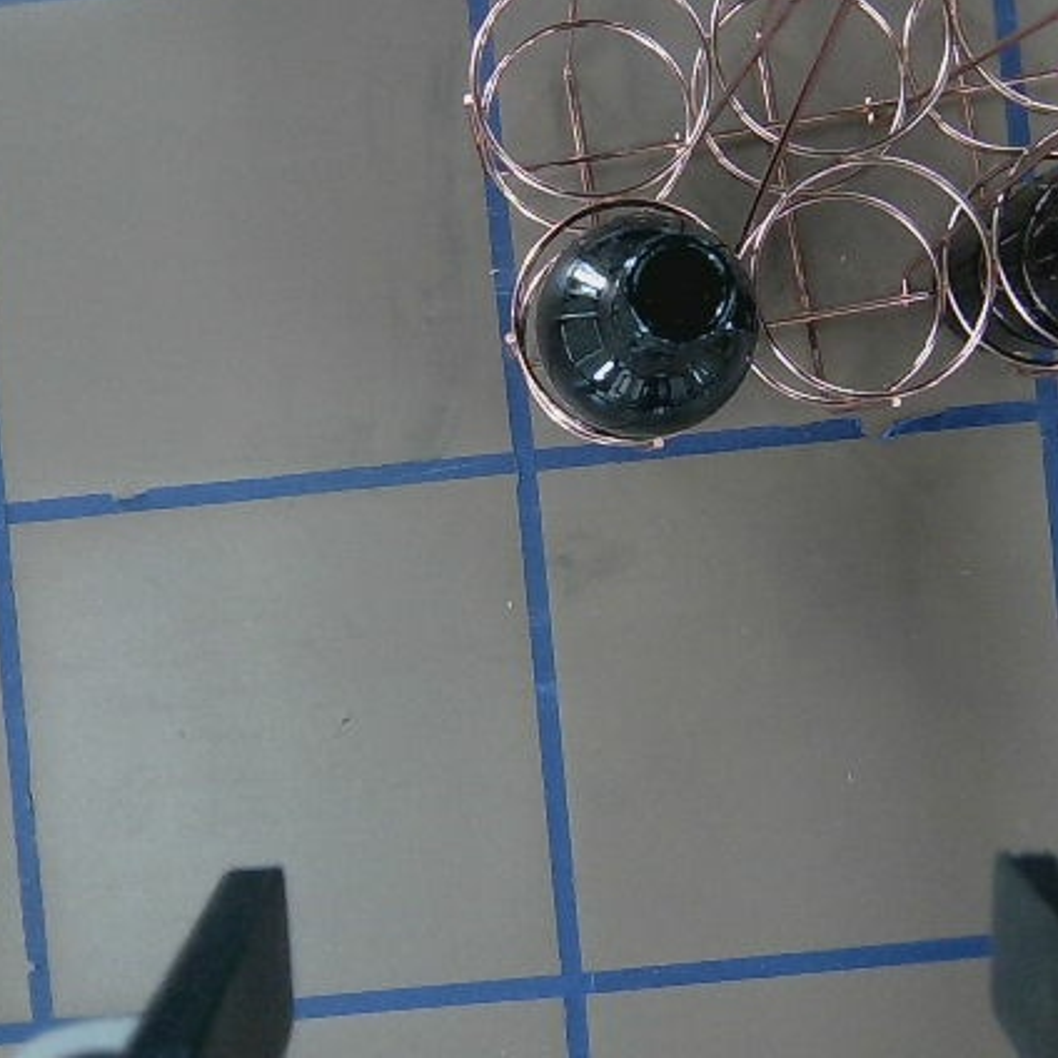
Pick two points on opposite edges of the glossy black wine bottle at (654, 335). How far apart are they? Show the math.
True span ≈ 6.9 cm
Endpoints: (567, 248), (722, 404)
Span in pixels = √((722 − 567)² + (404 − 248)²) = 220 px
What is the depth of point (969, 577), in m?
0.521
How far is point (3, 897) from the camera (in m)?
0.531
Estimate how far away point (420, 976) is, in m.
0.527
